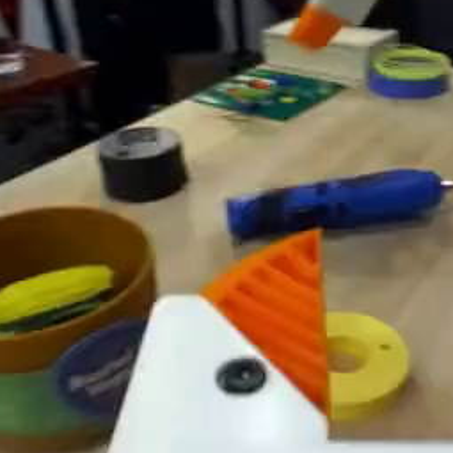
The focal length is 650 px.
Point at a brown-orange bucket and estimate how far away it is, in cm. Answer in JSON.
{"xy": [29, 356], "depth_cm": 32.7}
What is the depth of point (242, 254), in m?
0.565
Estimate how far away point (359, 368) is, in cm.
43.3
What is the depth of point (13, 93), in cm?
130.8
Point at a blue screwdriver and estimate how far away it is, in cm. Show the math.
Pixel: (336, 201)
Edge pixels: (338, 178), (345, 229)
Span in the image = √((345 − 338)² + (229 − 178)²) = 51 px
True span ≈ 4.7 cm
Depth = focal length × true span ÷ span in the image = 650 × 4.7 ÷ 51 = 59.9 cm
